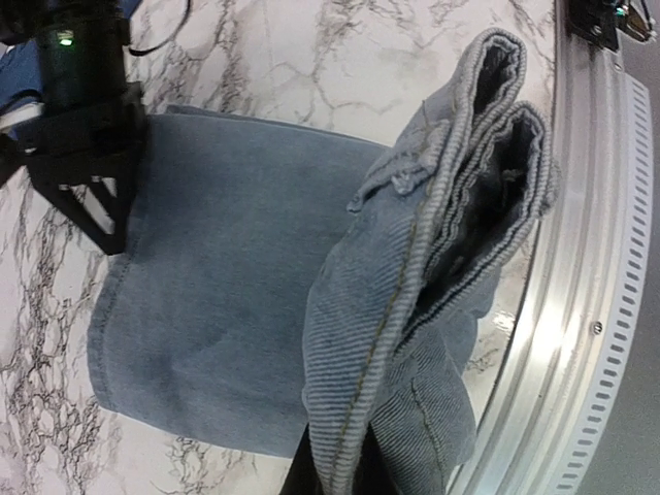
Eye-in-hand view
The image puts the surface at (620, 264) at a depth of 23.0 cm.
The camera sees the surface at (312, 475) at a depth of 6.5 cm.
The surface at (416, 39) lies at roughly 26.0 cm from the camera.
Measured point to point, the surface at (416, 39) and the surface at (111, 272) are 31.3 cm apart.
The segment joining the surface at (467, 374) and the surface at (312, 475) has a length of 19.3 cm.
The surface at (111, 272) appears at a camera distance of 22.2 cm.
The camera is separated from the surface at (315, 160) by 23.4 cm.
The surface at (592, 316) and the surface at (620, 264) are 5.5 cm apart.
